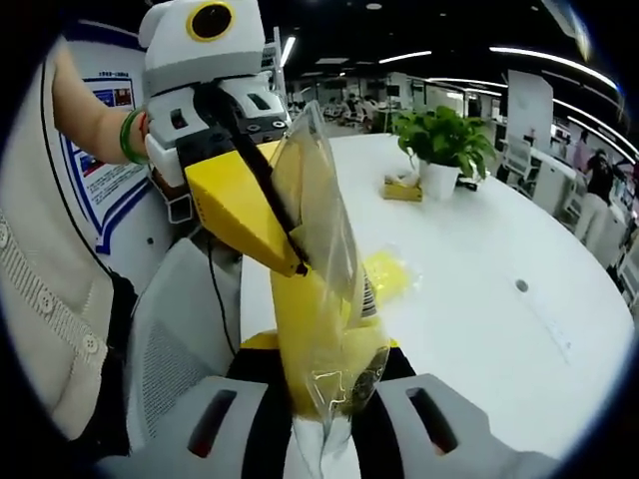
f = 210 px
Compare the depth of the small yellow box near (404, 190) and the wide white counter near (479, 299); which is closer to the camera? I'd say the wide white counter.
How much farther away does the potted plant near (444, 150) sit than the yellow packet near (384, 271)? Depth difference is 149 mm.
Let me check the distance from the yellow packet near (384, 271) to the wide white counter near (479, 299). They're about 219 mm apart.
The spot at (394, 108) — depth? Approximately 4393 mm.
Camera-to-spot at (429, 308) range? It's roughly 337 mm from the lens.
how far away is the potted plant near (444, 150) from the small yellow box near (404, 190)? My estimate is 191 mm.
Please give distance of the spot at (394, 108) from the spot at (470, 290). Around 5477 mm, point to point.
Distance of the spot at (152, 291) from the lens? Approximately 240 mm.
